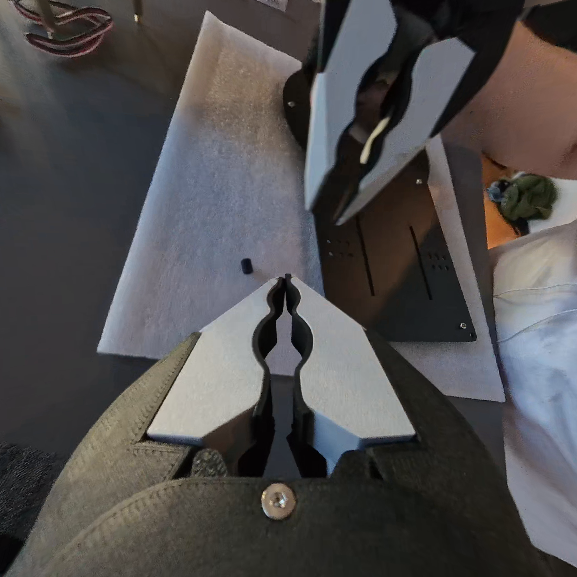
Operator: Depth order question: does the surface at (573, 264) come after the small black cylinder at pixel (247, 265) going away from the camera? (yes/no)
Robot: Yes
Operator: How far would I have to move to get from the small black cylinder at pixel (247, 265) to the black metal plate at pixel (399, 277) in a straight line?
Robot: 118 millimetres
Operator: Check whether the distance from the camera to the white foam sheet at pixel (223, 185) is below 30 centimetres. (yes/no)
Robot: Yes
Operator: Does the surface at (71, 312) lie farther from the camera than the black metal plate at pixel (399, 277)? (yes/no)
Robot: No
